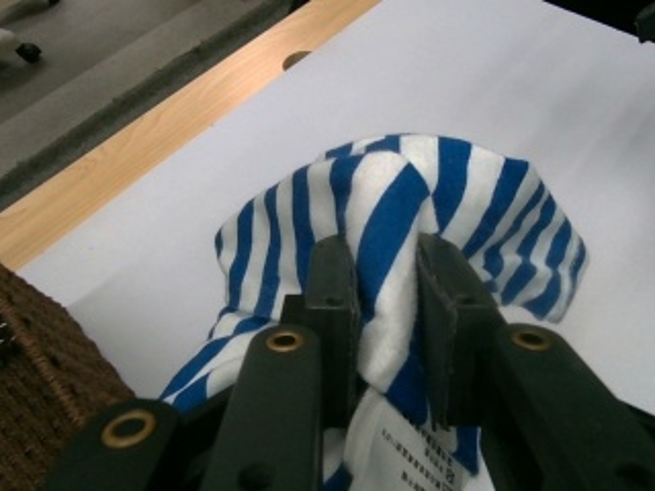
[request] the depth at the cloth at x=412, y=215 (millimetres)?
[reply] 96 mm
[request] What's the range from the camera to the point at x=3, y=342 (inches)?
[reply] 13.1 in
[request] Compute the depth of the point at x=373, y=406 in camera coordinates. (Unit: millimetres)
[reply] 80 mm
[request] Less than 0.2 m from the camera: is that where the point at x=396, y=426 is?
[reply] yes
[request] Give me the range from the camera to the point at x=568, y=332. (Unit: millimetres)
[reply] 324 mm
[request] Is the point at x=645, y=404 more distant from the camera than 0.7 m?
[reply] no
